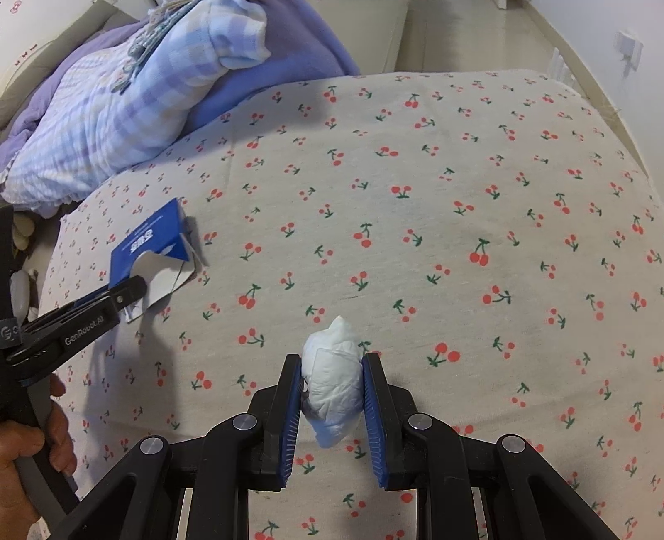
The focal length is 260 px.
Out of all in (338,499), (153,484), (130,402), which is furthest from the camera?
(130,402)

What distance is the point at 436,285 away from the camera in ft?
0.481

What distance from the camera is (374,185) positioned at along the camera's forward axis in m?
0.181

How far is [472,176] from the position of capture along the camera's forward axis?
0.542 ft

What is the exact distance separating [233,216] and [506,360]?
0.669 ft

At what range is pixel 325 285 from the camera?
163mm

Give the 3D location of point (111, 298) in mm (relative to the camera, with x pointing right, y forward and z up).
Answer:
(-145, 143, -15)

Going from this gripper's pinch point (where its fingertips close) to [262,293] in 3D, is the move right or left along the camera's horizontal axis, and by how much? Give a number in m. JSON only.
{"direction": "left", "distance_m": 0.042}

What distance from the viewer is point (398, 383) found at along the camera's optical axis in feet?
0.436

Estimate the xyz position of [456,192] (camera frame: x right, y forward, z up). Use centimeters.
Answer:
(8.4, 16.4, 5.5)

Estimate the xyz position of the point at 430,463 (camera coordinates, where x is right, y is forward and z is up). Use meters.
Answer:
(0.026, 0.055, -0.048)

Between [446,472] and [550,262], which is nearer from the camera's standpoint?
[446,472]

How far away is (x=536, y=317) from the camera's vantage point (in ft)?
0.404

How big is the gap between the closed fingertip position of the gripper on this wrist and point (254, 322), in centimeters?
5.7

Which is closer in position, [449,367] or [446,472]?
[446,472]

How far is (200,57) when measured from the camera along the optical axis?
0.554 feet

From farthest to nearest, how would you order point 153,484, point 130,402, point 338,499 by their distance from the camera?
point 130,402 → point 338,499 → point 153,484

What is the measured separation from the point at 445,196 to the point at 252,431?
0.167 m

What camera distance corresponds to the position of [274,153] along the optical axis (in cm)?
21.4

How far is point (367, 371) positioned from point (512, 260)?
0.112m

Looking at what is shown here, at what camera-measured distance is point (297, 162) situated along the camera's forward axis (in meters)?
0.203

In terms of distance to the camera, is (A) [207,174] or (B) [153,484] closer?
(B) [153,484]

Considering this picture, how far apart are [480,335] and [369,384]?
7.7 centimetres

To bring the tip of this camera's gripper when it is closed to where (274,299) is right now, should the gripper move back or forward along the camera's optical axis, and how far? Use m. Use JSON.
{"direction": "forward", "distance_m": 0.037}

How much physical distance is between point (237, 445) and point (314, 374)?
1.64 inches

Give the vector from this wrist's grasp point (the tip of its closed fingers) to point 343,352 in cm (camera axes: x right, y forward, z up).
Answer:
(0.5, -2.8, 0.8)

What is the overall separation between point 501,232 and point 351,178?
0.107 metres
